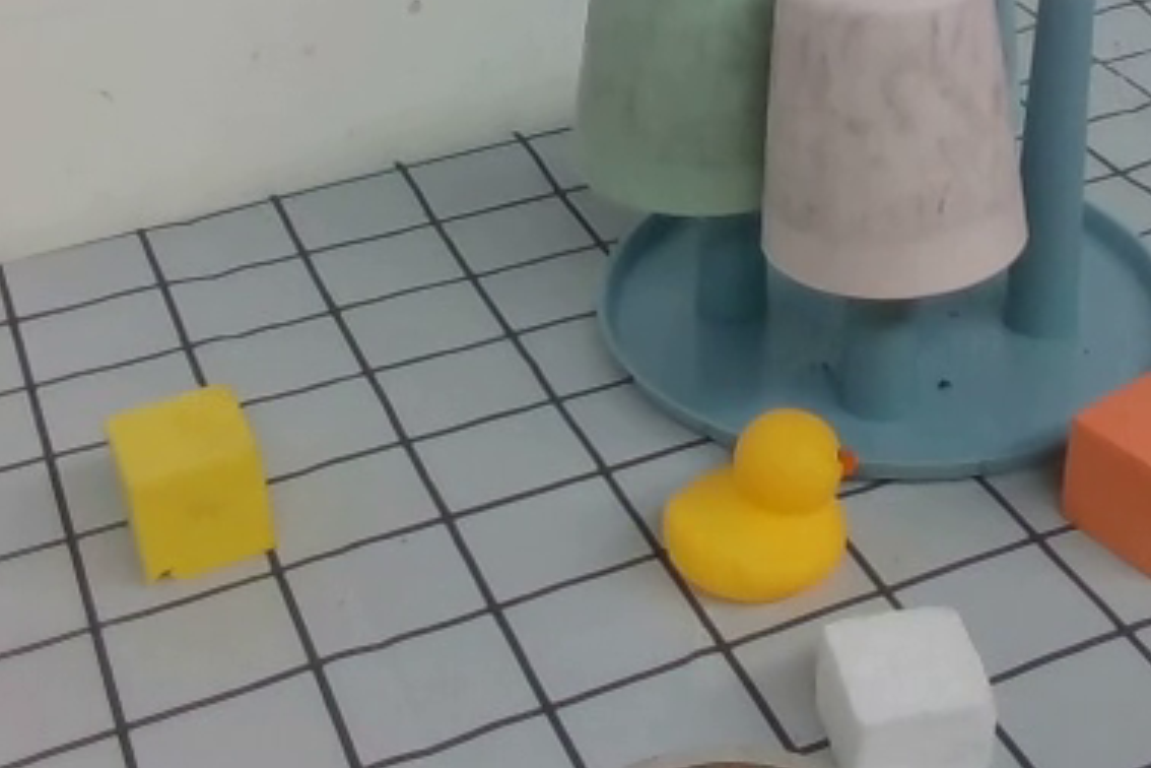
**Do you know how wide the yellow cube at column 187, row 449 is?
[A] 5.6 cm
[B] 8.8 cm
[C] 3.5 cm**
C

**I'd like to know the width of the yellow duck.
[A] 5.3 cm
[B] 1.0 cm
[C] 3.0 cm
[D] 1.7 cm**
A

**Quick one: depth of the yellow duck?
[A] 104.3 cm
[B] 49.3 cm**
B

